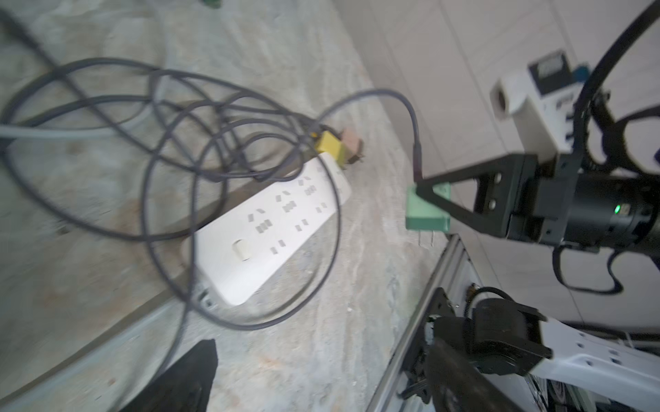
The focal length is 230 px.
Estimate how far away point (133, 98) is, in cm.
21.3
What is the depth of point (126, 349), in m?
0.168
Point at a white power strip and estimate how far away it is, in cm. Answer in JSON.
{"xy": [248, 242], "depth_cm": 21.7}
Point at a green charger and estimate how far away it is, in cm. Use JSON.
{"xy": [425, 216], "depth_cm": 24.4}
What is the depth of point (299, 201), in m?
0.269
